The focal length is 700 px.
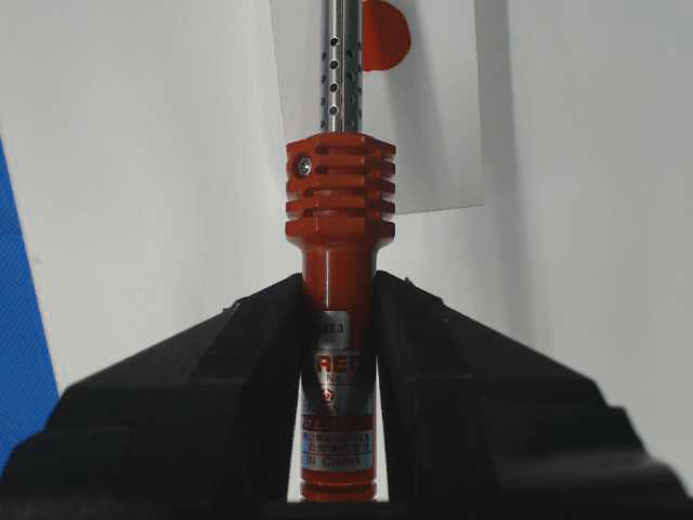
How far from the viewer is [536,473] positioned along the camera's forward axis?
69 mm

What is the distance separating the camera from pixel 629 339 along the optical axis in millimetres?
222

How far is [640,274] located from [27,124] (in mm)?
191

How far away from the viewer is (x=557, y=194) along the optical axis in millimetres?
212

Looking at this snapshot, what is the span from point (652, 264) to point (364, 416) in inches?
4.68

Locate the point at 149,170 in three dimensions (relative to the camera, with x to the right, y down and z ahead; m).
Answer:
(-0.058, -0.030, 0.211)

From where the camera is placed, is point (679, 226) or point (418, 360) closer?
point (418, 360)

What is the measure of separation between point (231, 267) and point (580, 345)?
11.3 cm

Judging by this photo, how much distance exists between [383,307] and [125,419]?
0.210ft

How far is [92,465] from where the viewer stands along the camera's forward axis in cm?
7.0

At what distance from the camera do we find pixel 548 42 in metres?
0.203

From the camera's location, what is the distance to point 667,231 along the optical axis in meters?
0.215

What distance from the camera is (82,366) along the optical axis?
8.88 inches

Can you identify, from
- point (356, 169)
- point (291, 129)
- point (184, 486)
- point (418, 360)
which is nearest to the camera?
point (184, 486)

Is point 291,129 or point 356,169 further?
point 291,129

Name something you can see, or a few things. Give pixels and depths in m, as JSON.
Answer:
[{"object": "soldering iron", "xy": [337, 248], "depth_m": 0.149}]

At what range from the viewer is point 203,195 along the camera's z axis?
0.698 ft

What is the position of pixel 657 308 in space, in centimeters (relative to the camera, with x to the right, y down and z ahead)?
(9.9, 1.2, 22.0)
